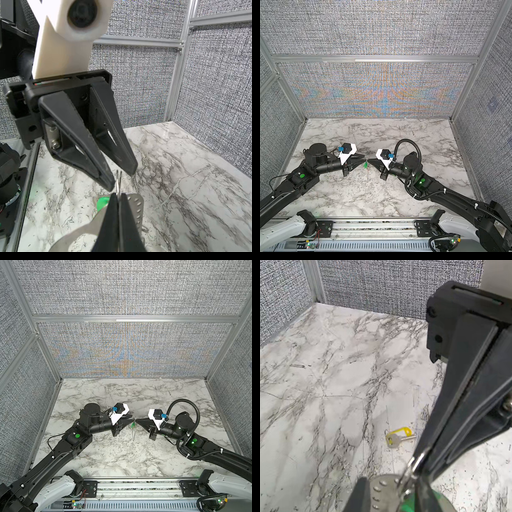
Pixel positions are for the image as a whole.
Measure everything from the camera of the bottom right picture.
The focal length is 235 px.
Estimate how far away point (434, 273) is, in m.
0.701
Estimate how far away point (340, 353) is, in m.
0.626
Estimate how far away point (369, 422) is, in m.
0.464
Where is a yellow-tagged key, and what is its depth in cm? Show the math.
Location: (398, 436)
Endpoints: (386, 442), (412, 430)
Size in pixels = √((412 − 386)² + (442 − 430)²) = 29 px
Actual size ≈ 5.1 cm
Distance from the camera = focal length × actual size ÷ size in pixels = 235 × 5.1 ÷ 29 = 41.3 cm
